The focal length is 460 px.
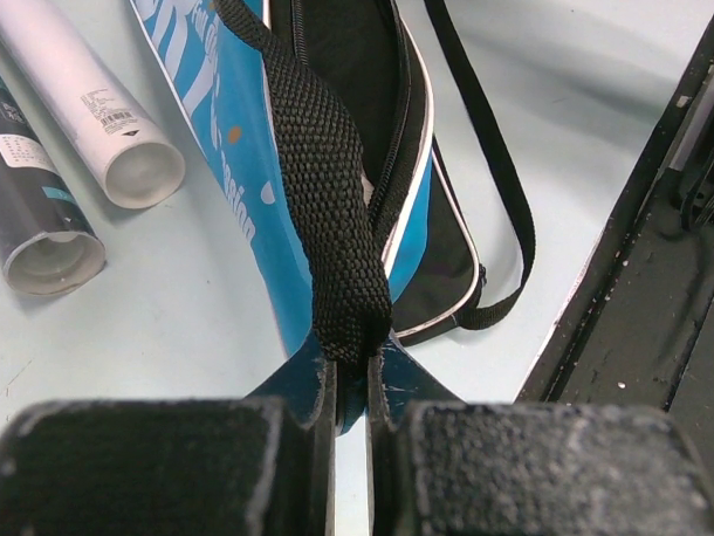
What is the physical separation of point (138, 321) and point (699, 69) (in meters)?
0.527

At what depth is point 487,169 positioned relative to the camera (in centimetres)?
37.9

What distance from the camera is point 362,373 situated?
0.307 feet

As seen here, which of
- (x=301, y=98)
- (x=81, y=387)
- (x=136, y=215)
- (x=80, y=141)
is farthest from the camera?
(x=136, y=215)

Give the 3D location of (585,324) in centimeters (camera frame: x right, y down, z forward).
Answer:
(16.1, 4.0, 31.8)

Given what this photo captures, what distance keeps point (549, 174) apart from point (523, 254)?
8.1 centimetres

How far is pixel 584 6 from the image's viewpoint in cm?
45.3

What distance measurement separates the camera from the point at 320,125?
0.107 metres

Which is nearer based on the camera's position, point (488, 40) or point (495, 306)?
point (495, 306)

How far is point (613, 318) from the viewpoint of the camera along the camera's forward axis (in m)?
0.313

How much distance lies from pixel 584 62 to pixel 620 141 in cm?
9.4

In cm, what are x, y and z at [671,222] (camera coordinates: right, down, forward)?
(23.7, -3.4, 33.9)

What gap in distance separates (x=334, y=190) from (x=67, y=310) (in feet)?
1.111

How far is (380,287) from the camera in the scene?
10.3 cm

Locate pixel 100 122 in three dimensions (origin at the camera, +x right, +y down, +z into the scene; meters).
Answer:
(-0.198, -0.112, 0.350)

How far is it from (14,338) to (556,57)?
0.523 meters

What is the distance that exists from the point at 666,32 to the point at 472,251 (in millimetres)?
328

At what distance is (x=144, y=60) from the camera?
467mm

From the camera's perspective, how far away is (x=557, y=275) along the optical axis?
0.335 meters

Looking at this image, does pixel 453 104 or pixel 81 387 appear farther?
pixel 453 104

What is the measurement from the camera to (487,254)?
34.5cm

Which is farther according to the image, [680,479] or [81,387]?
[81,387]

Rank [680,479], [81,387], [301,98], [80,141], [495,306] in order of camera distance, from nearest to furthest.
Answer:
1. [680,479]
2. [301,98]
3. [495,306]
4. [81,387]
5. [80,141]
